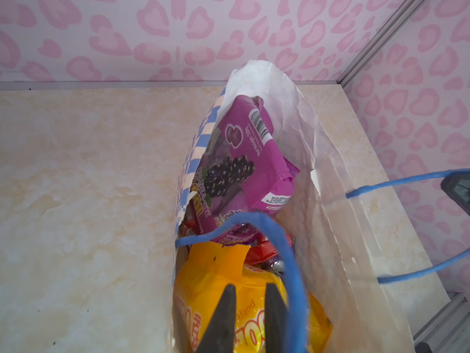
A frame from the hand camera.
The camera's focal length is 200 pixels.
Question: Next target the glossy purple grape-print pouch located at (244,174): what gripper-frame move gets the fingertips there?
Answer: Go 0.4cm left, 0.2cm up and 12.1cm forward.

